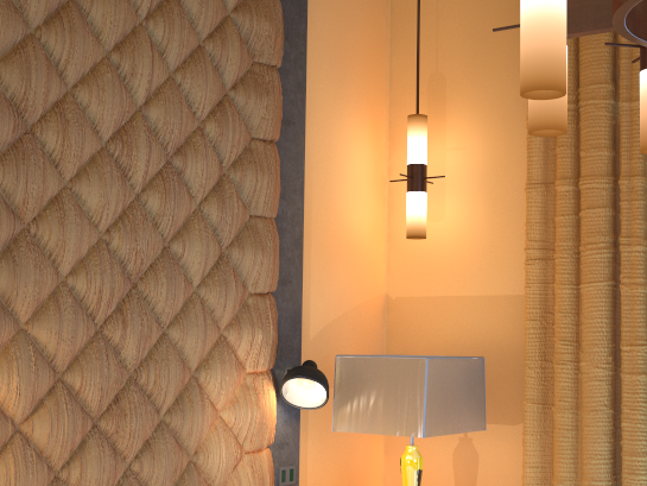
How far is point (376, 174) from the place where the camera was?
4.80m

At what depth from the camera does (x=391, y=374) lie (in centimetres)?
396

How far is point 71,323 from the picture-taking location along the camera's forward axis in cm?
319

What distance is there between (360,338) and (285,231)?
744 mm

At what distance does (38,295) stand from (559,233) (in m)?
2.04

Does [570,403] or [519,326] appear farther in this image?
[519,326]

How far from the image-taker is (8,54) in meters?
3.10

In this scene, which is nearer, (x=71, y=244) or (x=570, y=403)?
(x=71, y=244)

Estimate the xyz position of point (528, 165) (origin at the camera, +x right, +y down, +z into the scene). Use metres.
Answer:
(0.83, -0.31, 4.24)

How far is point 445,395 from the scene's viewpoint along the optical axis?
397cm

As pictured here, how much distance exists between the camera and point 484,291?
14.8ft

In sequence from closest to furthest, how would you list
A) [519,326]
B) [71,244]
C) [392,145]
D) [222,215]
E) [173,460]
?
[71,244] → [173,460] → [222,215] → [519,326] → [392,145]

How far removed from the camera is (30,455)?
3.06 meters

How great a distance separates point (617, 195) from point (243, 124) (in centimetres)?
147

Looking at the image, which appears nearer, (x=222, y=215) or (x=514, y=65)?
(x=222, y=215)

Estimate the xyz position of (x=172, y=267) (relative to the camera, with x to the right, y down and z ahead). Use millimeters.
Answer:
(-509, 85, 3568)

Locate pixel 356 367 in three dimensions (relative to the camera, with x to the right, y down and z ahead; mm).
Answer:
(129, 482, 4051)

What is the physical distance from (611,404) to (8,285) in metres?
2.26

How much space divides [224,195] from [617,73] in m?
1.61

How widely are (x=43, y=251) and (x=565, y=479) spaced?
2145 millimetres

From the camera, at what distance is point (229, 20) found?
3893mm

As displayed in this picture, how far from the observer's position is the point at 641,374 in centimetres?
387

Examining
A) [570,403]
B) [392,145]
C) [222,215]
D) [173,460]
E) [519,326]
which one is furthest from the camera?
[392,145]
